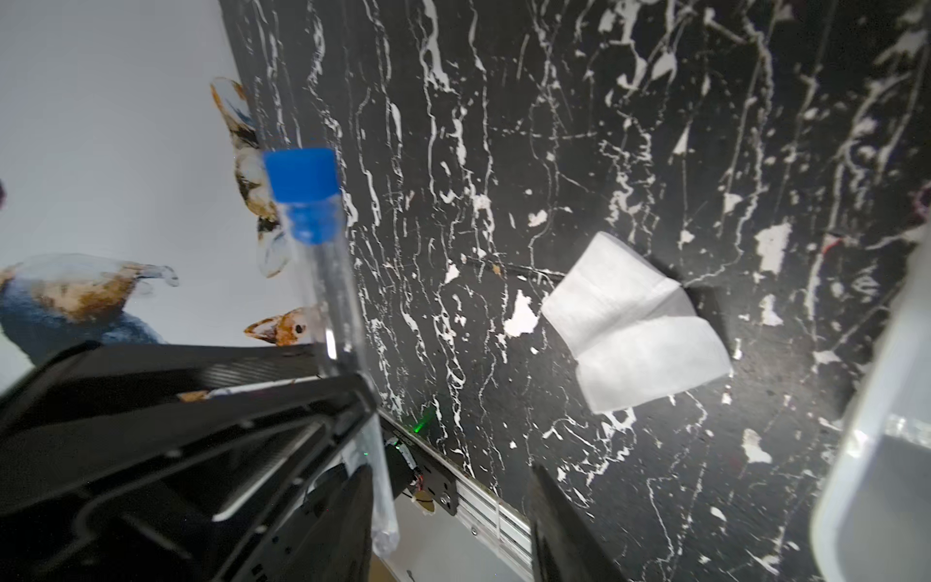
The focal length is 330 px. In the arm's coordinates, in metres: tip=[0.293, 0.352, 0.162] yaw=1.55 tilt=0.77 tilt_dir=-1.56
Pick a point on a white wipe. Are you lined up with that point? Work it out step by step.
White wipe: at (634, 323)
Going straight down, the gripper lands at: (628, 301)
Offset right in the image ≈ 0.006 m
Offset up in the image ≈ -0.010 m
Image right, in the arm's axes = (cos(yaw), sin(yaw)) = (cos(1.55), sin(1.55)) = (0.021, 1.000)
Image up, in the arm's axes = (-sin(yaw), cos(yaw)) = (-1.000, 0.021)
Move = offset right · image right + offset up · image up = 0.006 · (0.021, 1.000) + (-0.010) · (-1.000, 0.021) = (0.010, 0.006) m
Goal = tip + move = (0.293, 0.352) + (0.010, 0.006) = (0.303, 0.358) m
Length of the move = √(0.010² + 0.006²) = 0.012 m
Lined up (within 0.02 m)? 0.012 < 0.02, so yes
